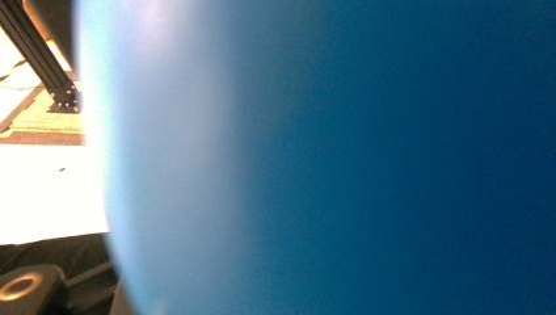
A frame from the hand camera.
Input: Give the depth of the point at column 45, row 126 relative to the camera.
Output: Somewhere near 1.128m.
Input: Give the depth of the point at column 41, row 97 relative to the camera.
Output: Somewhere near 1.244m.
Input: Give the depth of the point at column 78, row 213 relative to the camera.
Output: Somewhere near 0.890m.
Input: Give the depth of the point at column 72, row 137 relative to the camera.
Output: Somewhere near 1.097m.
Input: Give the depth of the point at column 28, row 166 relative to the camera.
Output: Somewhere near 1.011m.
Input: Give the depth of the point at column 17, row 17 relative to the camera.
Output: Somewhere near 0.954m.
